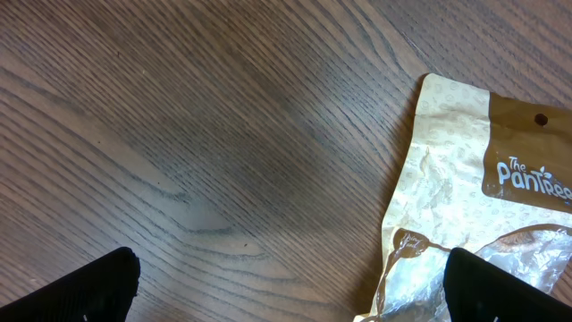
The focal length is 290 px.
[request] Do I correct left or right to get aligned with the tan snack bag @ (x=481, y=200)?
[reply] right
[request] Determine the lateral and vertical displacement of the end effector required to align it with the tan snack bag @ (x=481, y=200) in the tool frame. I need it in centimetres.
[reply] right 13.4 centimeters; down 3.9 centimeters
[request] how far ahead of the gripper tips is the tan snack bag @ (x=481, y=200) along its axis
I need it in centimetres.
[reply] 9.6 centimeters
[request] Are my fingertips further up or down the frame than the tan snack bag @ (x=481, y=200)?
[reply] down
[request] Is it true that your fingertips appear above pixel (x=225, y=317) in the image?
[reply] yes
